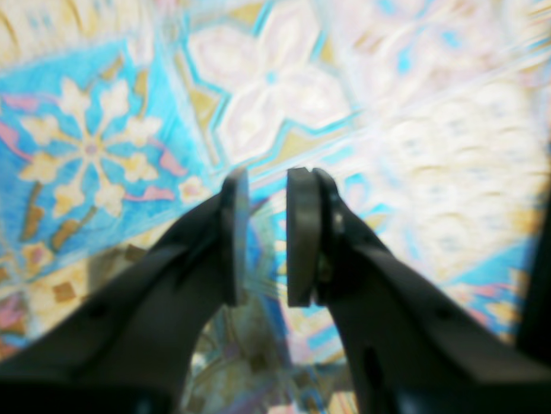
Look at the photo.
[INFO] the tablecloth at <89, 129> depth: 15.1 centimeters
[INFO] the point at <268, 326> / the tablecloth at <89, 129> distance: 12.5 centimeters
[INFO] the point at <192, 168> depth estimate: 15.5 centimeters
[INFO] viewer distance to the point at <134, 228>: 14.9 centimeters
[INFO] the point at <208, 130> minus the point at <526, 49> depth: -2.8 centimeters
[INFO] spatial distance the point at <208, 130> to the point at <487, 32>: 17.0 centimeters
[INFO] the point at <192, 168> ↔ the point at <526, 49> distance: 20.3 centimeters
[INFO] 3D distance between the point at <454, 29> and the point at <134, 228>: 20.2 centimeters
